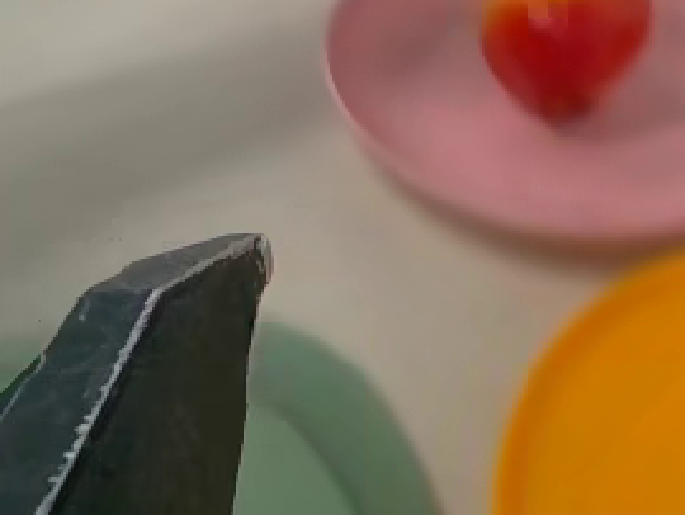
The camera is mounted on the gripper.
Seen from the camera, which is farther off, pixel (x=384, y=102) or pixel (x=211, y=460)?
pixel (x=384, y=102)

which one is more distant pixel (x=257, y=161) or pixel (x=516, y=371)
pixel (x=257, y=161)

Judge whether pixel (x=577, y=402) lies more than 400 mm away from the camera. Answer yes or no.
no

